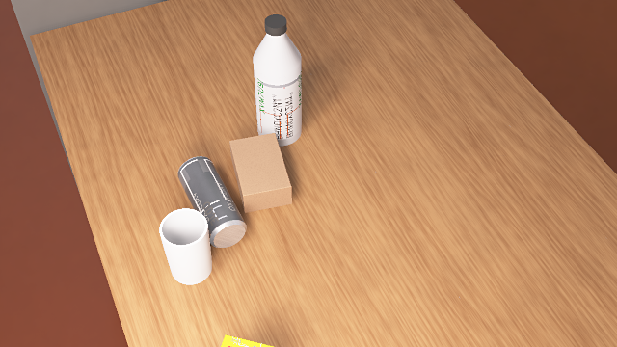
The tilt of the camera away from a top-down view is 41 deg.
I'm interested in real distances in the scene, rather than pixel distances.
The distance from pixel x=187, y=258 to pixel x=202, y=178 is 5 inches.
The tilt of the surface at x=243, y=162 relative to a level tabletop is 0 deg.
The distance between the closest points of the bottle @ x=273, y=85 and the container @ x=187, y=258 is 8 inches.
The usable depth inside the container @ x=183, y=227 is 3 inches.
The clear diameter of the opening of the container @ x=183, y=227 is 2 inches.
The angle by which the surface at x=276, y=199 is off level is 90 deg.
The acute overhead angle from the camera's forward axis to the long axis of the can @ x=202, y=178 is 26 deg.
